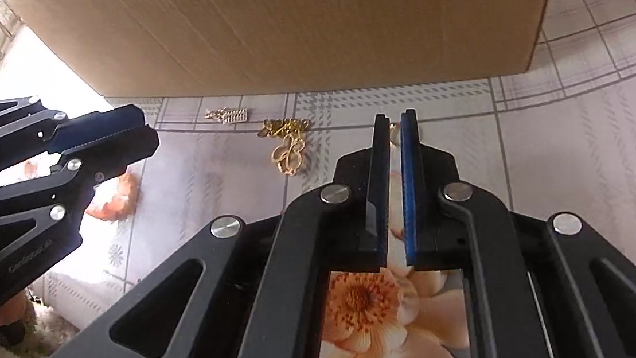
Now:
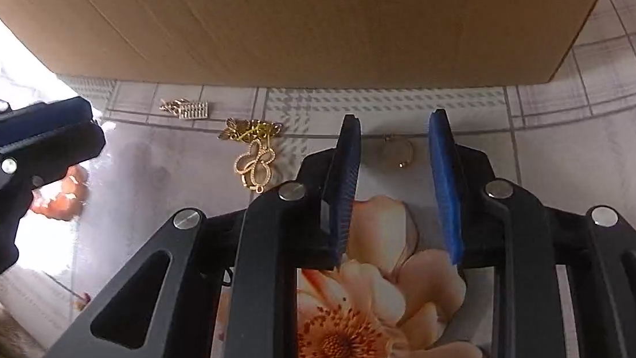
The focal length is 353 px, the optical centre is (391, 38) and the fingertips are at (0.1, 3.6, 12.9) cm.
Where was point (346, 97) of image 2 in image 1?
[359, 95]
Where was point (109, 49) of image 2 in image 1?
[160, 70]
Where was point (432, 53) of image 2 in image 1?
[421, 53]
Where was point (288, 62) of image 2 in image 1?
[311, 70]
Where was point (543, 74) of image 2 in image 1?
[519, 66]
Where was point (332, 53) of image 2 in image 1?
[344, 58]
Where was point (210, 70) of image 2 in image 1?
[248, 81]
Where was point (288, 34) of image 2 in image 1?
[309, 46]
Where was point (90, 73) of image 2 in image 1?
[139, 93]
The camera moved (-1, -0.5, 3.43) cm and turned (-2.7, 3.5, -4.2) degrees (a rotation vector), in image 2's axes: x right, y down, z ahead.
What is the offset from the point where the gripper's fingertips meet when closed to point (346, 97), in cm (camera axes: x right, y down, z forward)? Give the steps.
Same point in image 1: (359, 95)
Lens distortion: small
Corrected for the turn = (359, 95) rotated by (2.7, -3.5, 4.2) degrees = (334, 75)
Disparity in y = 75 - 97 = -22 px
Pixels from centre = 75 - 38 = 37 px
Depth = (focal length * move down - pixels from centre * move ahead) / disparity = (353 * (-0.5) - 37 * 3.43) / (-22) = (-176.5 - 126.91) / (-22) = -303.41 / (-22) = 13.8 cm
Right of the camera = (x - centre x) * depth / focal length = (346 - 391) * 13.8 / 353 = -1.8 cm
Down from the camera = (y - centre y) * depth / focal length = (97 - 38) * 13.8 / 353 = 2.3 cm
From the fingertips = (right, down, depth) - fingertips = (-1.8, 2.3, 13.8) - (0.1, 3.6, 12.9) = (-1.9, -1.3, 0.9) cm
If I closed now, would that point be between the fingertips? maybe
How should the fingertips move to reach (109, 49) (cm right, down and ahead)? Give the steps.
Same point in image 1: (160, 70)
Lens distortion: too large to triangulate
Depth ≈ 12.4 cm
Right of the camera ≈ -13.0 cm
Down from the camera ≈ 0.5 cm
From the fingertips = (right, down, depth) - fingertips = (-13.0, 0.5, 12.4) - (0.1, 3.6, 12.9) = (-13.1, -3.1, -0.5) cm
If I closed now, would that point be between the fingertips? no
